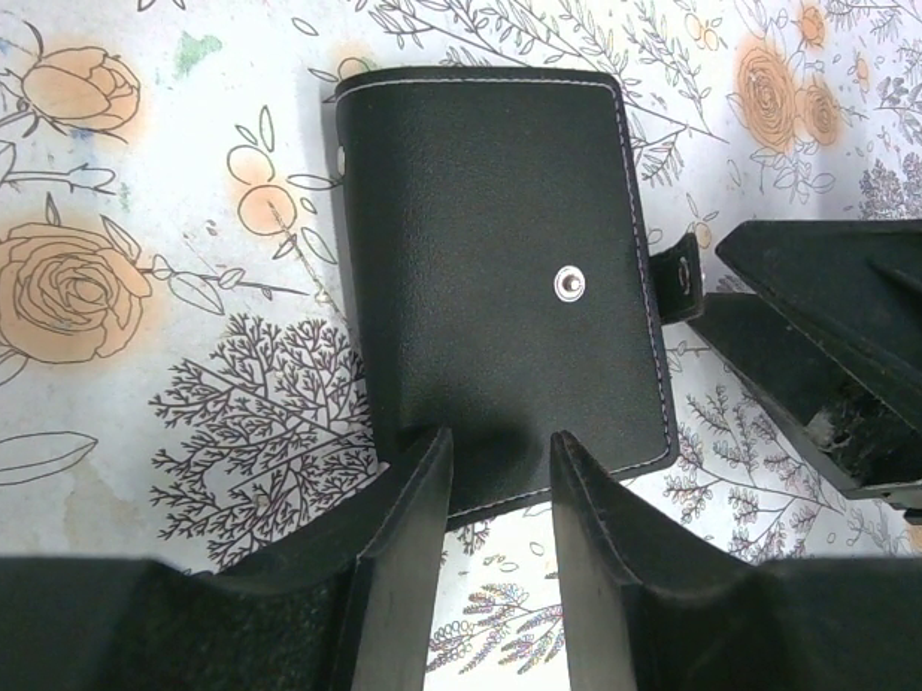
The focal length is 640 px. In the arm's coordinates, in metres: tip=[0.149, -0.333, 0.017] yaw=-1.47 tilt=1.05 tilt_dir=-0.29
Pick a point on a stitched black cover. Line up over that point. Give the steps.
Stitched black cover: at (490, 187)
Going straight down, the gripper lands at: (492, 444)
Gap right in the image ≈ -0.003 m
Gap up in the image ≈ 0.061 m
Image right, in the arm's axes = (cos(yaw), sin(yaw)) = (cos(-1.47), sin(-1.47)) = (0.101, -0.995)
Image up, in the arm's axes = (-sin(yaw), cos(yaw)) = (0.995, 0.101)
Move = gap right × image right + gap up × image up = -0.003 × (0.101, -0.995) + 0.061 × (0.995, 0.101) = (0.060, 0.009) m
Goal = tip + move = (0.149, -0.333) + (0.060, 0.009) = (0.209, -0.324) m
Length of the move = √(0.060² + 0.009²) = 0.061 m
Lined up already (within 0.02 m)? 0.061 ≥ 0.02, so no
